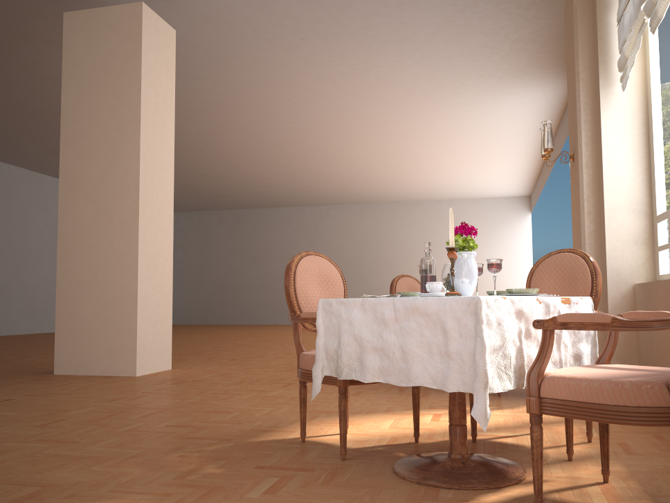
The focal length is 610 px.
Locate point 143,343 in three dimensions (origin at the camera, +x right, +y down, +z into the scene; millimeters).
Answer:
(-1827, 882, 5858)

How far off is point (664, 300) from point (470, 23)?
15.1 feet

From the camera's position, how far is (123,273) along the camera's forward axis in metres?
5.84

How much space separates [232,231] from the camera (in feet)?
70.4

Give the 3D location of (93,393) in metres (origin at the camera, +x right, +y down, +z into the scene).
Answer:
(-1.83, 1.07, 4.64)

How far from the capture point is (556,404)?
6.13ft

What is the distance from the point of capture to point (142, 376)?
18.8 feet

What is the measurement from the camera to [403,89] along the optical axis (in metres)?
9.60

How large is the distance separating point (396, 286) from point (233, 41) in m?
4.18

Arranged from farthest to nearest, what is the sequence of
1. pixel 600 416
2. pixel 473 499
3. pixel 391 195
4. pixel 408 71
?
pixel 391 195 > pixel 408 71 > pixel 473 499 > pixel 600 416

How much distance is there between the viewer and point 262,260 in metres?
21.1

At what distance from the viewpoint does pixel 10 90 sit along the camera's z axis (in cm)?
957

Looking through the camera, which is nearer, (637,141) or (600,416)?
(600,416)

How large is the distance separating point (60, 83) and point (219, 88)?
7.74 ft

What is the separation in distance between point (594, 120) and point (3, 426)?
4.83 m

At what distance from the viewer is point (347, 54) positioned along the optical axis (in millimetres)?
8267

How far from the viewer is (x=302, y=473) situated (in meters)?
2.38

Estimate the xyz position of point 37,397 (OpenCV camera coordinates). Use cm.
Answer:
(-216, 106, 445)

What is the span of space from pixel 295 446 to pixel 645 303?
9.86 feet

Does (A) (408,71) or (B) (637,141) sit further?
(A) (408,71)

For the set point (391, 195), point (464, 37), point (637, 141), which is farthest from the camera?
point (391, 195)

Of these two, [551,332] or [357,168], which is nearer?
[551,332]

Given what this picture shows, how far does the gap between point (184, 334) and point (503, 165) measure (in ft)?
28.2
